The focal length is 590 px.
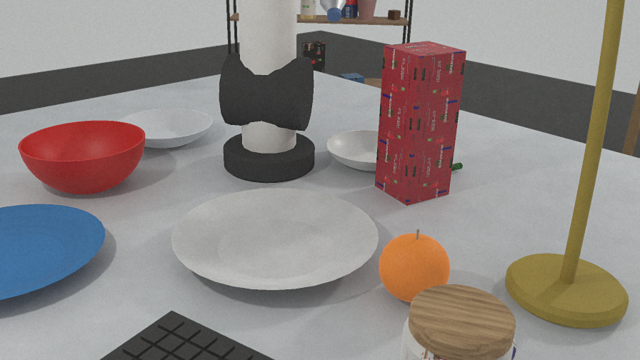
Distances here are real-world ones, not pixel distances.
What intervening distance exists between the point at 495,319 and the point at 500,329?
1.0cm

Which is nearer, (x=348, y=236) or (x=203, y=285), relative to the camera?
(x=203, y=285)

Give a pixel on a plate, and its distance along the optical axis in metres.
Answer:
[274, 238], 0.675 metres

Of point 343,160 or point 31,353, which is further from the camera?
point 343,160

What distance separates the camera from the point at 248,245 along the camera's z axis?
0.660 m

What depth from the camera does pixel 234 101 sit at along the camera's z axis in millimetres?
797

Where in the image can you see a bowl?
[81,148]

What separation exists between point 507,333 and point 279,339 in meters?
0.220

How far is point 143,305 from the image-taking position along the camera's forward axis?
0.562m

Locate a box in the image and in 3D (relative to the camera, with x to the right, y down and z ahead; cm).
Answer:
(418,119), at (12.2, -7.4, 72.4)

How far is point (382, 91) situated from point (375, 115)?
35.5 centimetres

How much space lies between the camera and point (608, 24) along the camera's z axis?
0.497 metres

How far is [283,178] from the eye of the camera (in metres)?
0.823

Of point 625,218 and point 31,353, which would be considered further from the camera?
point 625,218

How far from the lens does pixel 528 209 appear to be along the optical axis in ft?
2.517

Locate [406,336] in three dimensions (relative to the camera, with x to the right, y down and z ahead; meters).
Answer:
(0.058, 0.104, 0.393)

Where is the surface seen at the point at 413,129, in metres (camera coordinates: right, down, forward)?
(0.115, -0.062, 0.726)

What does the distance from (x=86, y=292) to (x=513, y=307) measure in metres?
0.418

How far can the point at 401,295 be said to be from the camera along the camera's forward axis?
554 mm

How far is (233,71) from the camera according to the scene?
31.33 inches
